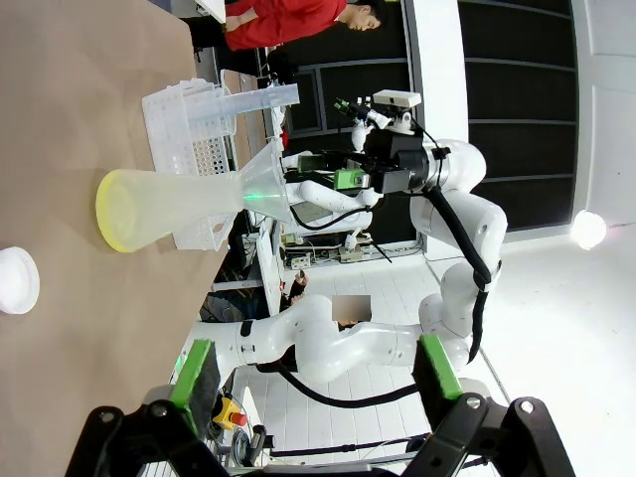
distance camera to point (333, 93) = 167.0 inches
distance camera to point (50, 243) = 10.6 inches
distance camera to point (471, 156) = 21.8 inches
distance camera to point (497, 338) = 130.9 inches
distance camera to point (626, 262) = 148.9 inches
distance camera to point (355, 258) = 198.2 inches
